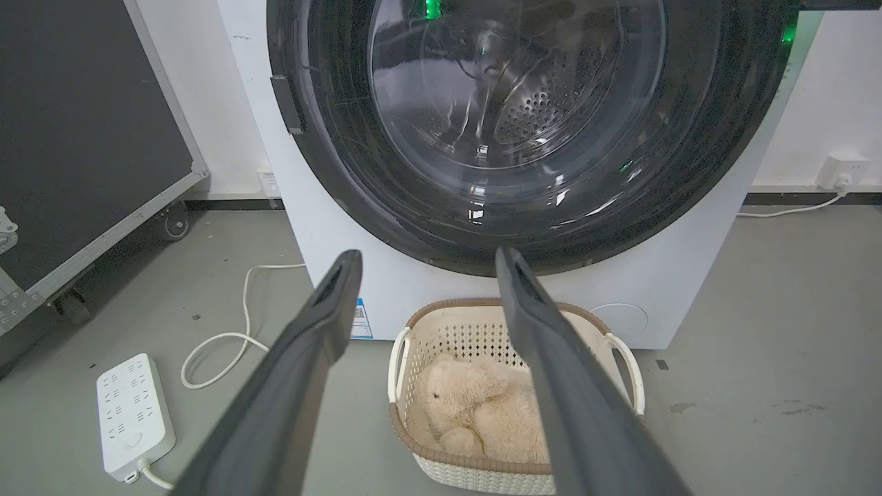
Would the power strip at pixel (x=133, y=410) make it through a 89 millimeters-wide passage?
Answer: no
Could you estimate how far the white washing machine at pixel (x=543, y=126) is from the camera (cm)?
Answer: Approximately 41.7 centimeters.
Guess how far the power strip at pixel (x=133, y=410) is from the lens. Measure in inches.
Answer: Roughly 22.0 inches.
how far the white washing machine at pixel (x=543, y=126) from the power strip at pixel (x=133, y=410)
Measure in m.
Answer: Best guess: 0.803 meters.
